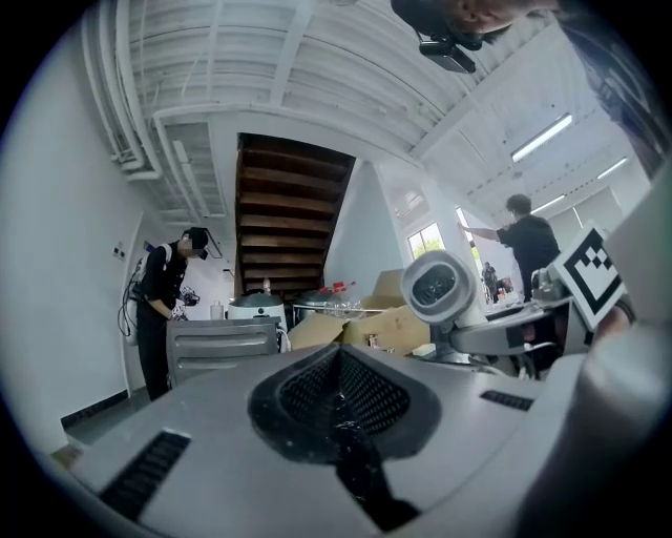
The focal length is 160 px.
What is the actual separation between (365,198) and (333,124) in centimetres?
84.0

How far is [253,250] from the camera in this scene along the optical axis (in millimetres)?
2107

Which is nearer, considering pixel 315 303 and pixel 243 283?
pixel 315 303

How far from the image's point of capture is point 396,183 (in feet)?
6.450

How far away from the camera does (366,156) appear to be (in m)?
1.514

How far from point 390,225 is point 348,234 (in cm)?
74.5

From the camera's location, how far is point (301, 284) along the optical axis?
8.919ft

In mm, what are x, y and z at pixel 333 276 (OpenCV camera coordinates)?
(-66, 133, 2448)

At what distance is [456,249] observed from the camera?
159.3 cm

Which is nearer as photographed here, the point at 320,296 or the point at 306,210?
the point at 320,296

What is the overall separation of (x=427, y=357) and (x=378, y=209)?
1369 mm

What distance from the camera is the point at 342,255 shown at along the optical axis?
7.177ft

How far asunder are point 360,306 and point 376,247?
0.843 metres

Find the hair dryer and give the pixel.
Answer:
[442, 286]

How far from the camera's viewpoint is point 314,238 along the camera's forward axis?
2.327 m

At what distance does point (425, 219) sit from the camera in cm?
284.4

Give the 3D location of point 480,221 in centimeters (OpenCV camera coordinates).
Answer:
(350.1, -115.9, 302.7)

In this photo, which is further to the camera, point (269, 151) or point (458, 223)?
point (458, 223)
